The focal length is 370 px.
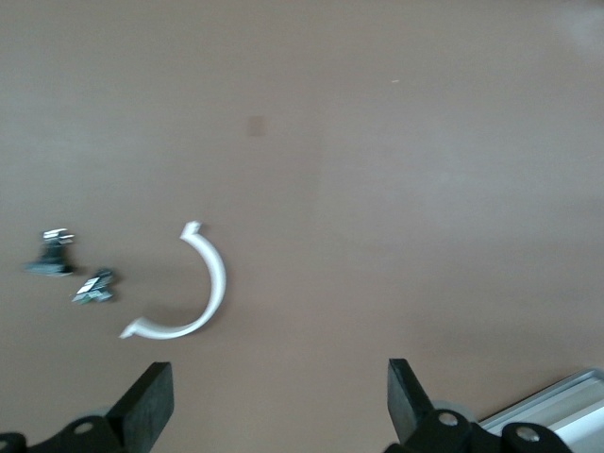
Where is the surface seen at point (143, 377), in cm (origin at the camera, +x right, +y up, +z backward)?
(-6.0, -5.5, -13.5)

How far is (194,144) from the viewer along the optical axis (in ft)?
1.750

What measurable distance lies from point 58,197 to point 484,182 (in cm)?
63.5

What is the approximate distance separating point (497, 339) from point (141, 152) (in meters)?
0.612

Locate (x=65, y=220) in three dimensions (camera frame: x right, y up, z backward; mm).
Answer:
(-352, 15, -533)

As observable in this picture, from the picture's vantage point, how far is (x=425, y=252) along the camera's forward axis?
21.90 inches

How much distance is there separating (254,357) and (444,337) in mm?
296

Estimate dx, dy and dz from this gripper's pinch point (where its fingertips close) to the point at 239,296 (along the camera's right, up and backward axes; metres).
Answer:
(-0.088, -0.037, -0.386)

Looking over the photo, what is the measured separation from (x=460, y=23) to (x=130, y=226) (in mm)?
571

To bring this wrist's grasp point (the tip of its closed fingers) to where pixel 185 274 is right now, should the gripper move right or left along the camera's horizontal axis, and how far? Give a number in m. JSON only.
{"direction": "left", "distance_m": 0.168}

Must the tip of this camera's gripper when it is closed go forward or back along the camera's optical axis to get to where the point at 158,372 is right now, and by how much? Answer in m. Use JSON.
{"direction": "back", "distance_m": 0.027}

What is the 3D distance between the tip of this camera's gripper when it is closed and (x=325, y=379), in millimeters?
435

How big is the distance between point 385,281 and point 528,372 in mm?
275

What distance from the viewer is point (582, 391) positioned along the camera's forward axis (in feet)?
1.793

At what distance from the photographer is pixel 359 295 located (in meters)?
0.557

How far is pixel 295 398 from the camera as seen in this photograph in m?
0.564

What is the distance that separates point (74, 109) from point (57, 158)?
0.247ft

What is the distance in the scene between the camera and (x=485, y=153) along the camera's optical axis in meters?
0.550

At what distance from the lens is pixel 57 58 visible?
1.700 ft

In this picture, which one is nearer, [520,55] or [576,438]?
[576,438]

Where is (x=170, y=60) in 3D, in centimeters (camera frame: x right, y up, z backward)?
(-19.4, 24.5, -52.4)

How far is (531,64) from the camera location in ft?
1.781

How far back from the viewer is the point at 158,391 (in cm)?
13.6
